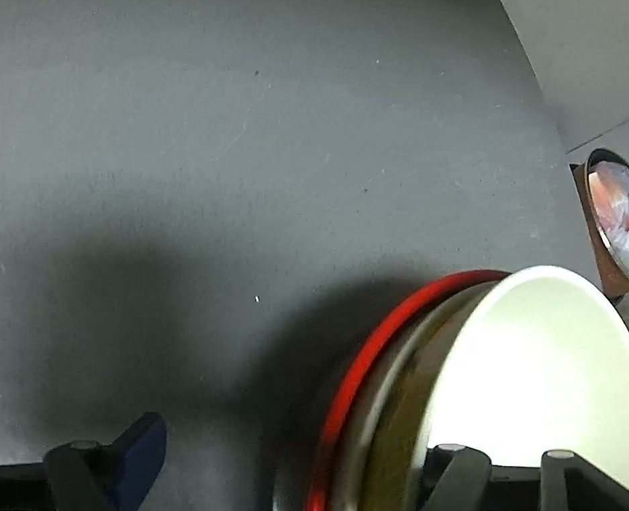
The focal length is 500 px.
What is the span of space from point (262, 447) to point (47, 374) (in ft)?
0.296

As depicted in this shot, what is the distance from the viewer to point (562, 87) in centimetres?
67.5

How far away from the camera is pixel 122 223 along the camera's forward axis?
7.61 inches

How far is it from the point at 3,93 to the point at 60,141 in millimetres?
39

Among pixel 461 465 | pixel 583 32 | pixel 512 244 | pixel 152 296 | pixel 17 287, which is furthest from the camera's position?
pixel 583 32

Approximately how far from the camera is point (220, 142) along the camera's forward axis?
0.743 feet

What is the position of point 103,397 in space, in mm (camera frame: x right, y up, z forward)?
(-78, -52, 169)

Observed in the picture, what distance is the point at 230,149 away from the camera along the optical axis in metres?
0.228

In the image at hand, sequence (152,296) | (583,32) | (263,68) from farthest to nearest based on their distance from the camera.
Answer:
(583,32) → (263,68) → (152,296)

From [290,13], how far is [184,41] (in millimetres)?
75

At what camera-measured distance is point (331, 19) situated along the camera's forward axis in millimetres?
292

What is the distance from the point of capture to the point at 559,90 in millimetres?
682

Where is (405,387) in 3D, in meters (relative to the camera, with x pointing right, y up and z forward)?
(0.023, -0.032, 0.118)

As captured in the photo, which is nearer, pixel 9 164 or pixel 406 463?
pixel 406 463

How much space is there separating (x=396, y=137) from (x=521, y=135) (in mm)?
133

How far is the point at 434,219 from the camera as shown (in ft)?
0.905

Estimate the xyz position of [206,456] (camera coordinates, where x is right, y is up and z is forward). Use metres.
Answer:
(-0.041, -0.078, 0.180)

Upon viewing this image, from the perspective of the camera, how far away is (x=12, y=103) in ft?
0.606

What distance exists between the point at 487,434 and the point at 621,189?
62.7 centimetres

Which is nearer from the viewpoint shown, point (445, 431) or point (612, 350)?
point (612, 350)

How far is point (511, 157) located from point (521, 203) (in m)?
0.036

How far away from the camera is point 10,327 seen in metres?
0.160
